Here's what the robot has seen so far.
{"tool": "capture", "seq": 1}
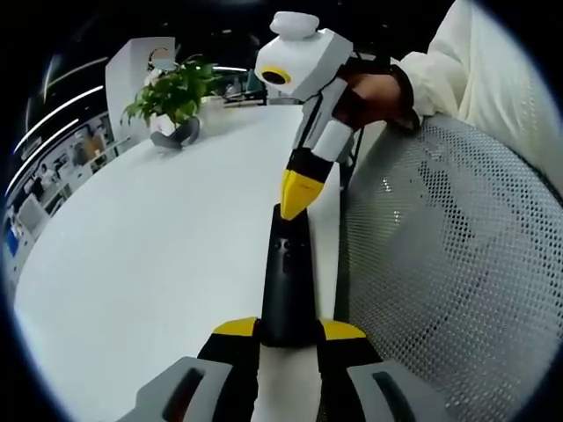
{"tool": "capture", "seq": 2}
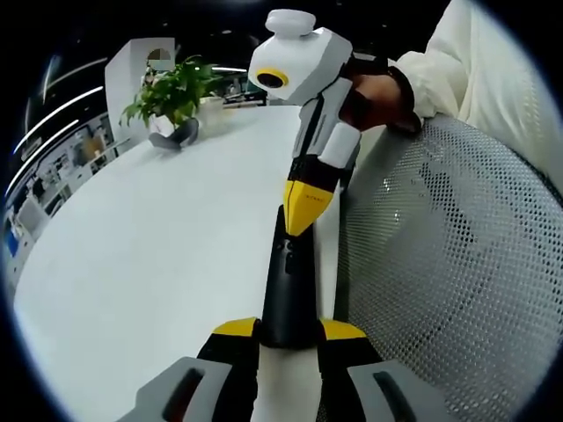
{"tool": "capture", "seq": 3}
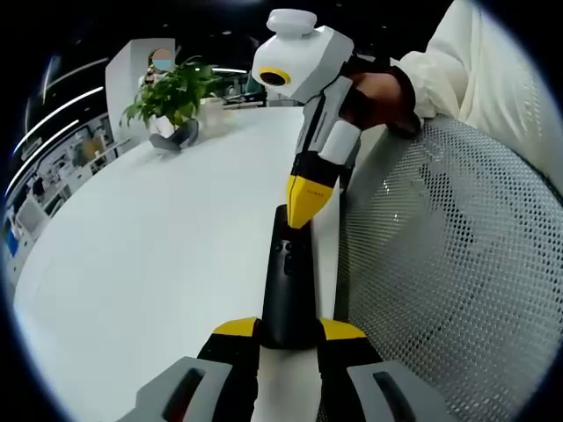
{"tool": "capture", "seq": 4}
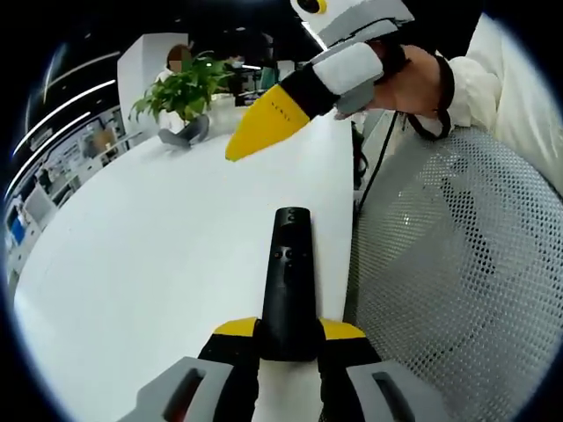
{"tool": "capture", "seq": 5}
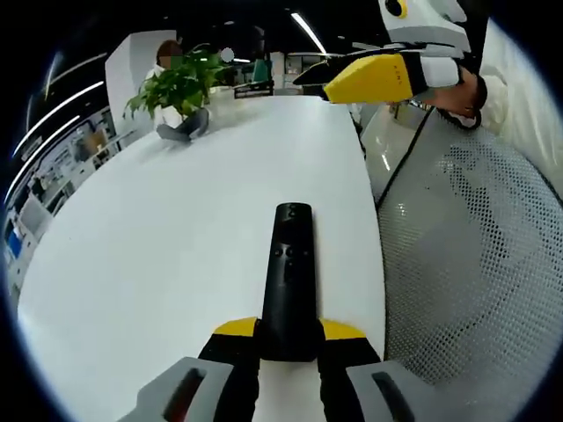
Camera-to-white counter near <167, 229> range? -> That's 7.8 in.
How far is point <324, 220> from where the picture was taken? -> Somewhere near 7.8 in.
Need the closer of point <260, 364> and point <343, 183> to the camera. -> Point <260, 364>, I think.
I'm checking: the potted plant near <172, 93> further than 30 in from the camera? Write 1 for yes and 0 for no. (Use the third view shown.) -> 0
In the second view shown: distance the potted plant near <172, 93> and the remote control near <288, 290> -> It comes to 25.5 in.
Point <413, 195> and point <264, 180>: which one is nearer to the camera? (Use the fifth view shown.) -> Going with point <413, 195>.
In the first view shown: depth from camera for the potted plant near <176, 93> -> Depth: 15.3 in.
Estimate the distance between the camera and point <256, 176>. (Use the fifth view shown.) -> Estimated at 10.7 in.
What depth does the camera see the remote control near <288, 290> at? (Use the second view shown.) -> Roughly 5.0 in from the viewpoint.
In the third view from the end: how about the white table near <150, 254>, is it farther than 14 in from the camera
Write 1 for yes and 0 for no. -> 0
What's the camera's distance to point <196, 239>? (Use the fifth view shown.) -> It's 7.3 in away.
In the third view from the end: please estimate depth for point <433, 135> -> About 5.1 in.
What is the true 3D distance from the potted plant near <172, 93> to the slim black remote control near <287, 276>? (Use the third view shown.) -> Just about 25.1 in.
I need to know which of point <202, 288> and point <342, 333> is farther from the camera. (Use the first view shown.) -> I'd go with point <202, 288>.
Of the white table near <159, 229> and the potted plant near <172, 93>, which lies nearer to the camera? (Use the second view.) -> It looks like the white table is nearer.
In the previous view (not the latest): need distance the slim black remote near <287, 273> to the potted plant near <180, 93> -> Just about 24.5 in.
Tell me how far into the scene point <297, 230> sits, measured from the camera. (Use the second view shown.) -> 6.1 in or so.
